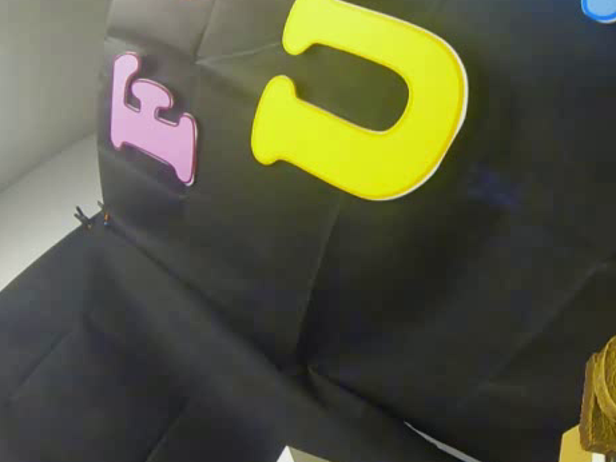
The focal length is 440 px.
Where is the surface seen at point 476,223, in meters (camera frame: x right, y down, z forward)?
(0.206, -0.014, 0.503)

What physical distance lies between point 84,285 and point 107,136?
0.413 m

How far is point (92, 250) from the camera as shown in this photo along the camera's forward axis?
1.004 m

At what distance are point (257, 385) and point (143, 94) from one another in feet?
2.253

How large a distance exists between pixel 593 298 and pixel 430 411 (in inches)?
15.44

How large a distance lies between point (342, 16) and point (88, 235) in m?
0.847

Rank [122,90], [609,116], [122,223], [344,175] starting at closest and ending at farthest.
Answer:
[609,116] → [344,175] → [122,90] → [122,223]

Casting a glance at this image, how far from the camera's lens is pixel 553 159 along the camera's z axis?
41.4cm

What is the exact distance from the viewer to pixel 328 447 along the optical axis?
703 millimetres

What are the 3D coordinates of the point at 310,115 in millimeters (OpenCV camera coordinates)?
(-5, -181, 583)

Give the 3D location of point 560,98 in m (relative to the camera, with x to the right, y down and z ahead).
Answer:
(0.249, -0.175, 0.382)

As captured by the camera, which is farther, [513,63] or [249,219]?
[249,219]

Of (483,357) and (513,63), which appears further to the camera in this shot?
(483,357)

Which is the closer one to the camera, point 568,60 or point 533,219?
point 568,60

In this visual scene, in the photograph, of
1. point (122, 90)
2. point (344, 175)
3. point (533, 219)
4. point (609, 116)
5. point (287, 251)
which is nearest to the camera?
point (609, 116)

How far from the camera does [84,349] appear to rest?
974 mm

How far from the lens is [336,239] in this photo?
2.104ft

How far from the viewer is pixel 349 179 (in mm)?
584

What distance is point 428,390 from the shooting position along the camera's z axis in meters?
0.657

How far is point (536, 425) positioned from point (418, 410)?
0.218 metres

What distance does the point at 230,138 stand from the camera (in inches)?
27.09

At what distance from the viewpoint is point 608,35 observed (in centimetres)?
31.9

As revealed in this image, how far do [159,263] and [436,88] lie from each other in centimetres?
70.9
